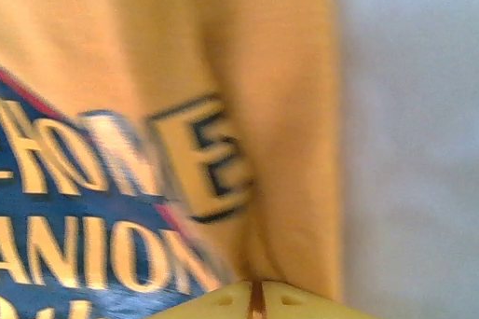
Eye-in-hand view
Aligning with the yellow cloth at (238, 45). Lateral correction? Vertical correction in centimetres?
Move 0.5 cm left and 6.0 cm up to align with the yellow cloth at (238, 45).
Camera-to-yellow cloth at (238, 45) range in centimetres?
Close to 7.9 cm.
